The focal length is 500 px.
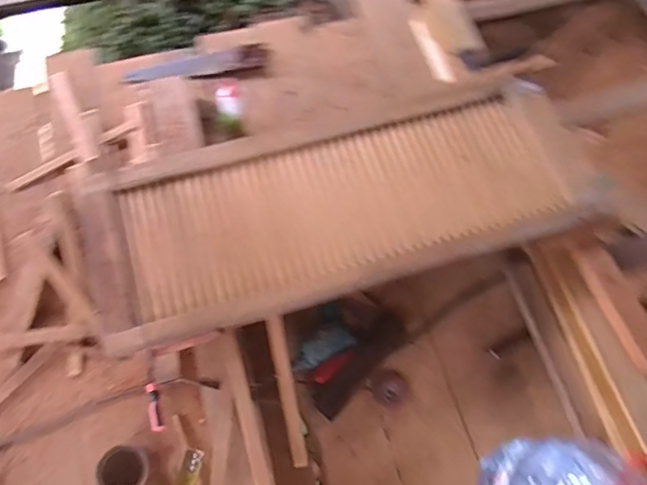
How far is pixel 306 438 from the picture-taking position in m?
1.187

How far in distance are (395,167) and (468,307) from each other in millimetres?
435

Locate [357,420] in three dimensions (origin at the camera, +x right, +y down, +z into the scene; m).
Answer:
(0.084, 0.447, 1.268)

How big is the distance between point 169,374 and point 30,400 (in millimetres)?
351

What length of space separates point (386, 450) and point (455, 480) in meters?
0.172

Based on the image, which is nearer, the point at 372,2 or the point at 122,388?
the point at 122,388

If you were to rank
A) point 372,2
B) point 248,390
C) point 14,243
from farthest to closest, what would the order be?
point 372,2
point 14,243
point 248,390

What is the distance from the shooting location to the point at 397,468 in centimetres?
124.5

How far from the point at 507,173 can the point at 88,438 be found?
130.4 cm

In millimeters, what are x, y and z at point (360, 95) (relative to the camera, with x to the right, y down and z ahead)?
(118, -472, 1623)

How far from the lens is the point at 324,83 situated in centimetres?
165.3

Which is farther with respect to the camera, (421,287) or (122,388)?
(421,287)

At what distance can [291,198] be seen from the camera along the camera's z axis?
135.1cm

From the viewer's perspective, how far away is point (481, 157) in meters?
1.440

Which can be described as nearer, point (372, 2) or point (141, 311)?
point (141, 311)

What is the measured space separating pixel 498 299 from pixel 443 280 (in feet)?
0.520

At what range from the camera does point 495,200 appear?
4.664 ft

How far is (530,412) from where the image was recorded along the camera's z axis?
1.236 m

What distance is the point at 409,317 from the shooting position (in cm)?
137.2

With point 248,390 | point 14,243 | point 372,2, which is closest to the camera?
point 248,390

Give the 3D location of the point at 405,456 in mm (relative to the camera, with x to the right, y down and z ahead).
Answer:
(199, 527, 1250)

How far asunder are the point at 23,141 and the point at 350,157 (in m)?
0.994

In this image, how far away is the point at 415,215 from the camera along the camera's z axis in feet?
4.572
